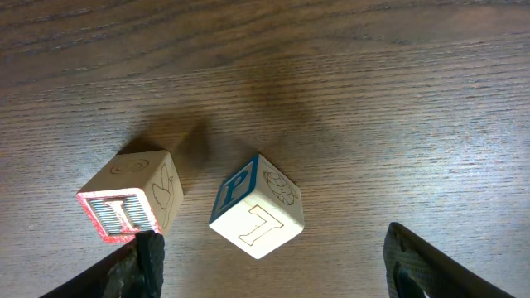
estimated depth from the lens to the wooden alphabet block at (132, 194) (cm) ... 10.9
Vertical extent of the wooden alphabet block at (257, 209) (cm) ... 3.1
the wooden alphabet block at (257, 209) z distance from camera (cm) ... 11.0
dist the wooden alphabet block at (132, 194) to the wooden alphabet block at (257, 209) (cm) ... 5.1
